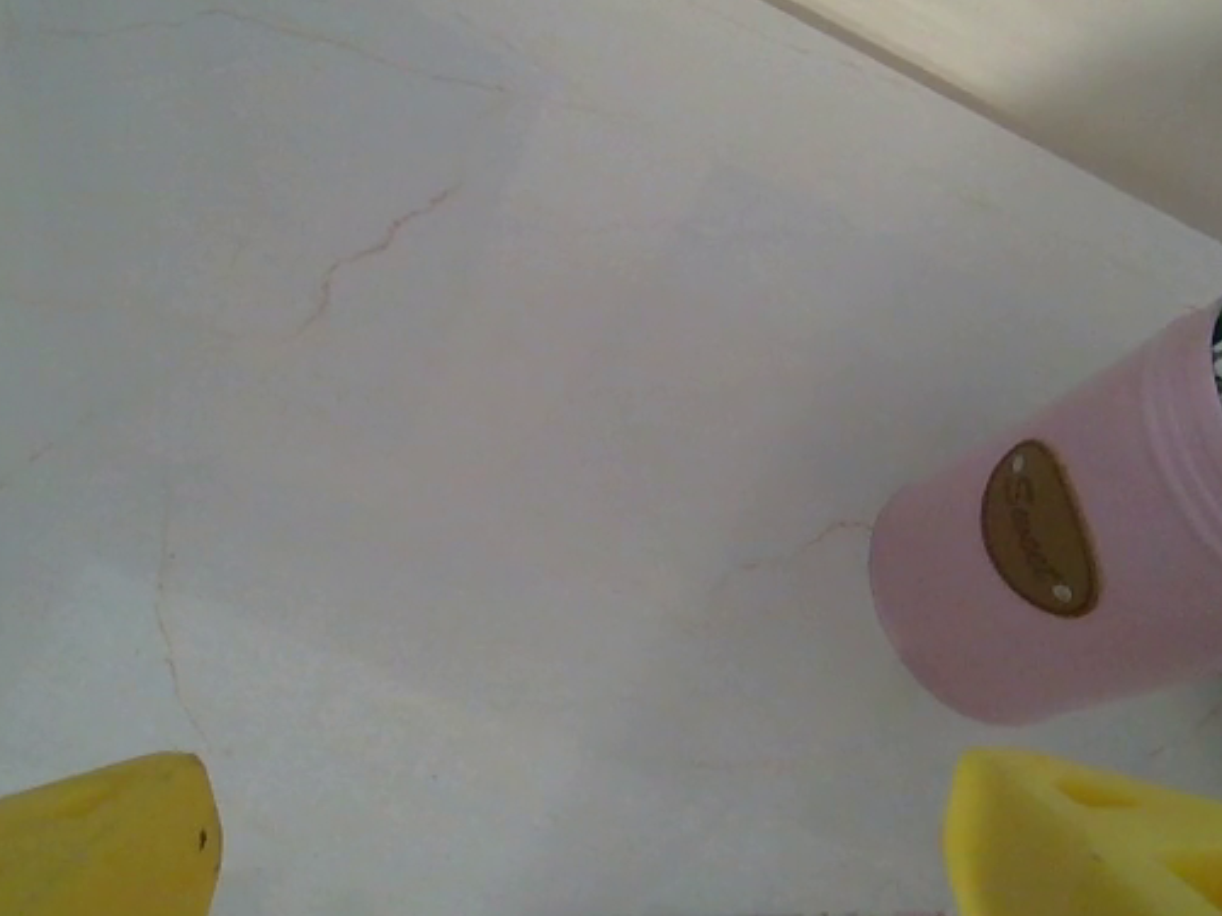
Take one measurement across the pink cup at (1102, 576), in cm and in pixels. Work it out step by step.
True size ≈ 9.1 cm
Endpoints: (1029, 424), (1155, 686)
Size in the image = √((1155 − 1029)² + (686 − 424)²) = 291 px
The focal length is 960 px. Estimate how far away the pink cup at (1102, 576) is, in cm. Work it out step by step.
Depth = focal length × true size ÷ size in the image = 960 × 9.1 ÷ 291 = 30.0 cm
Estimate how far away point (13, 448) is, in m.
0.294
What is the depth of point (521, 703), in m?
0.312
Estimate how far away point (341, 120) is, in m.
0.391
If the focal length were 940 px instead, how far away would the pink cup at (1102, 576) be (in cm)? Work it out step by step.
Depth = focal length × true size ÷ size in the image = 940 × 9.1 ÷ 291 = 29.4 cm
